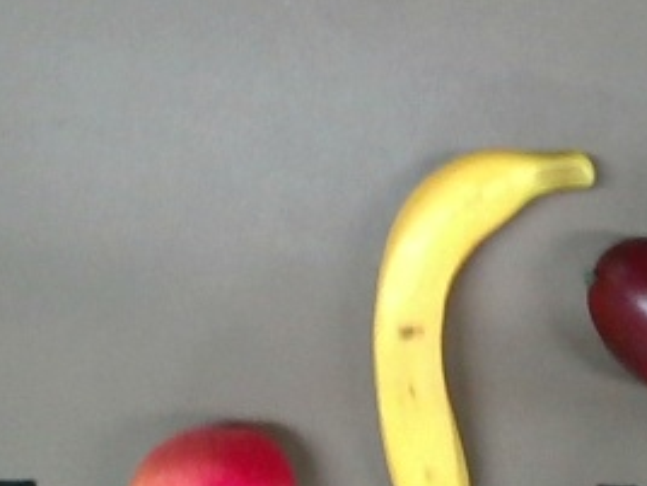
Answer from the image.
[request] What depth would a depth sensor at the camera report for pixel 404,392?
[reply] approx. 42.3 centimetres
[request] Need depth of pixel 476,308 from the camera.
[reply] approx. 44.9 centimetres
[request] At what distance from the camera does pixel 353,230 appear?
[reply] approx. 45.9 centimetres
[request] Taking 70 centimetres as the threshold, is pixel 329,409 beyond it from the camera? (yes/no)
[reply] no
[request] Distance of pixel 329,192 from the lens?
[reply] approx. 46.0 centimetres
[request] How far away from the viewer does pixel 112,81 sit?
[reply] approx. 48.0 centimetres
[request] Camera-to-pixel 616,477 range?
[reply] approx. 44.1 centimetres
